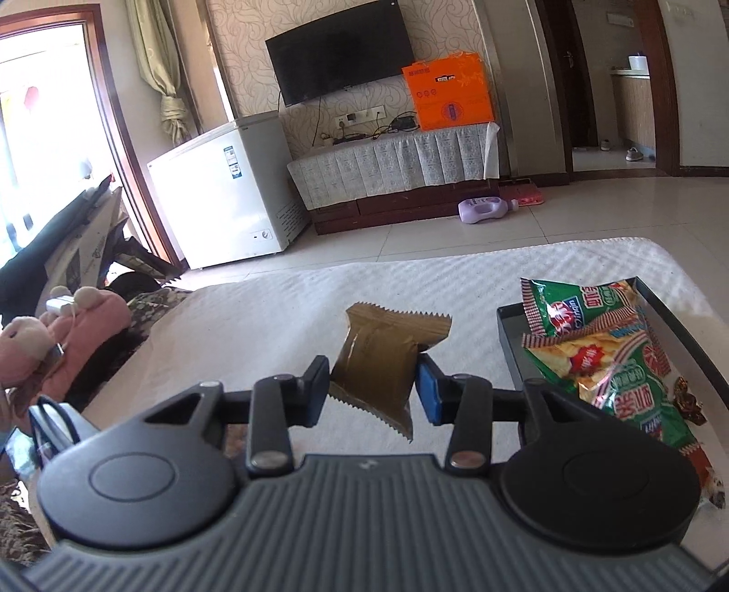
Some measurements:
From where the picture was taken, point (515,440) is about 229 mm away.
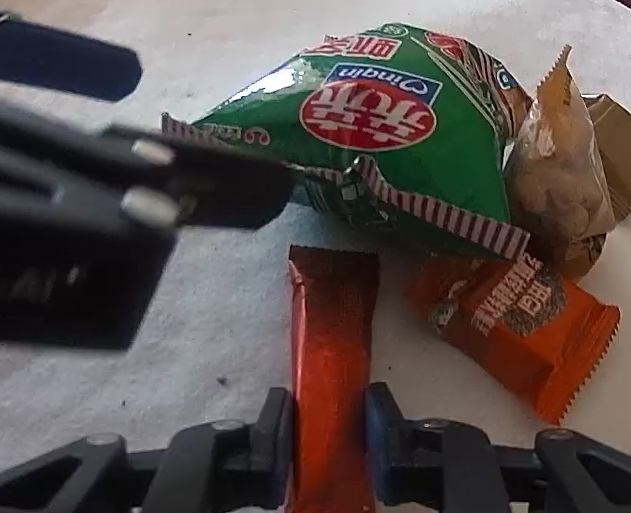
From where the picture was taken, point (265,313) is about 198 mm away.
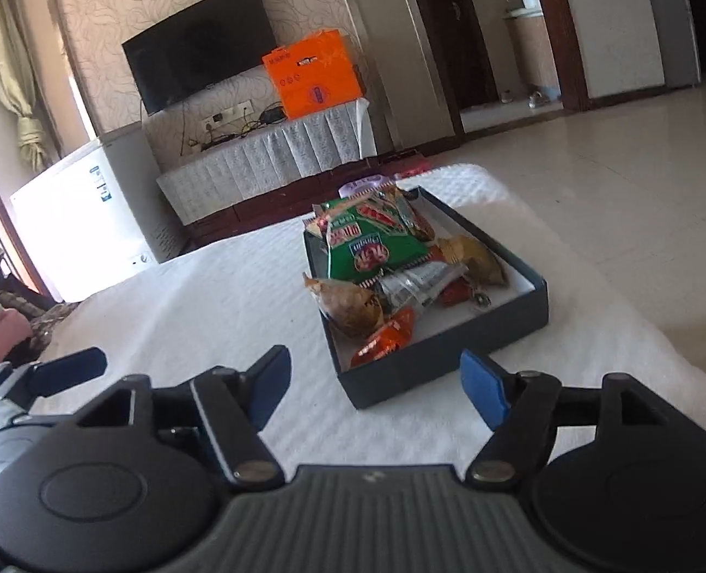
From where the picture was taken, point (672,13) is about 1842 mm away.
